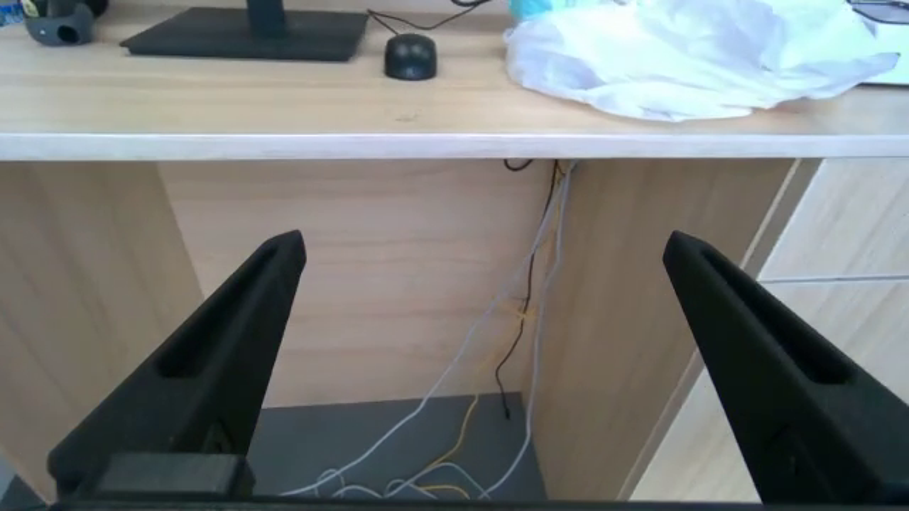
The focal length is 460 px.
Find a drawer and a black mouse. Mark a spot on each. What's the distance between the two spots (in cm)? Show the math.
Drawer: pixel (844, 240), depth ≈ 45.6 cm
Black mouse: pixel (412, 61), depth ≈ 43.1 cm
Difference across the image ≈ 46.6 cm
Depth difference = 45.6 - 43.1 = 2.5 cm
Distance = √(difference across the image² + depth difference²) = √(46.6² + 2.5²) = 46.7 cm
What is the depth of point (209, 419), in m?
0.076
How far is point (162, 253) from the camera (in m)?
0.794
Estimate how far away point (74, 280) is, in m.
0.602
